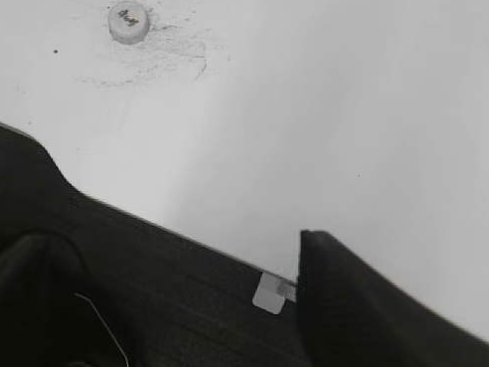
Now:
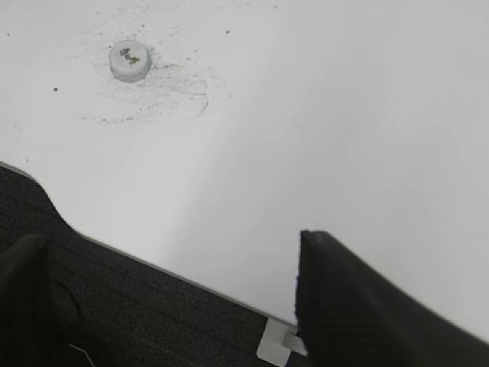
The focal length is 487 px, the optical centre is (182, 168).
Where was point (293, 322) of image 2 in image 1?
[288, 278]
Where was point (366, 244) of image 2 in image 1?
[356, 203]
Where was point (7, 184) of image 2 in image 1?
[8, 138]
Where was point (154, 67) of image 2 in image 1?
[153, 28]
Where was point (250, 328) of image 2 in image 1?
[247, 277]
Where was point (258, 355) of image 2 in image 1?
[254, 303]
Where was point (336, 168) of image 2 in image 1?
[330, 130]
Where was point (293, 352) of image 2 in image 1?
[287, 300]
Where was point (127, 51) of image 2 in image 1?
[126, 12]
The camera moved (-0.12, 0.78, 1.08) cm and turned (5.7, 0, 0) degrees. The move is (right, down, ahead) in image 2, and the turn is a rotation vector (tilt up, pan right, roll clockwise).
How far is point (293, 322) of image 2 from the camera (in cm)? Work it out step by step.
In image 1: (288, 278)
Lens distortion: small
Corrected for the turn = (288, 278) rotated by (-5.7, 0, 0) degrees = (291, 330)
Parallax in y = 330 − 322 = 8 px, too small to triangulate
Estimated depth ≈ 31.1 cm
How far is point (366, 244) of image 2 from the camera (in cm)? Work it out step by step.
In image 1: (356, 203)
Lens distortion: small
Corrected for the turn = (356, 203) rotated by (-5.7, 0, 0) degrees = (358, 252)
Parallax in x = 358 − 366 = -8 px, too small to triangulate
Estimated depth ≈ 32.6 cm
